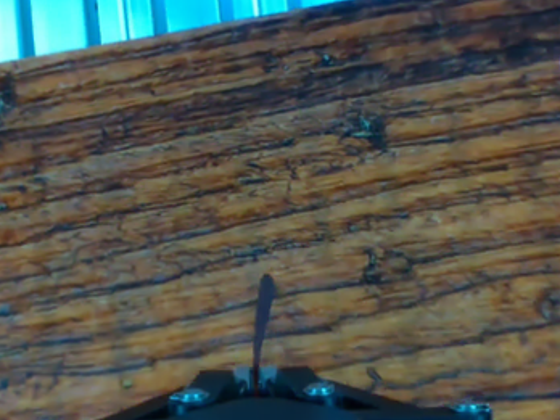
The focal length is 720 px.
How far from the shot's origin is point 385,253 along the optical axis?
0.402 metres

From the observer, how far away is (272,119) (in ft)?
1.350

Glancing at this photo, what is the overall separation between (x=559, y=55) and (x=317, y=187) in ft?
0.499

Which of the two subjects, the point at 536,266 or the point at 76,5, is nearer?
the point at 536,266

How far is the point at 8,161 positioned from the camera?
0.418 m

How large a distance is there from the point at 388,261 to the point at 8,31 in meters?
0.259

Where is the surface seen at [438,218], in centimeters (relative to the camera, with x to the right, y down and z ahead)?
(8.7, 0.4, 40.2)

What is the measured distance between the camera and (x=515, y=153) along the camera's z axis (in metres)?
0.402

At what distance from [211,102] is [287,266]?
0.103 meters

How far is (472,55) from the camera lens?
40.8 centimetres

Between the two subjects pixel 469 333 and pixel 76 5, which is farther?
pixel 76 5

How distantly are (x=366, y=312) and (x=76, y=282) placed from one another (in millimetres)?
163

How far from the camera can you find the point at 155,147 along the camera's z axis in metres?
0.412

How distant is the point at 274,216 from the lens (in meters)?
0.407

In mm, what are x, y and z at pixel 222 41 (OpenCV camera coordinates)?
(-33, -97, 415)

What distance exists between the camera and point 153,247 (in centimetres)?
40.8
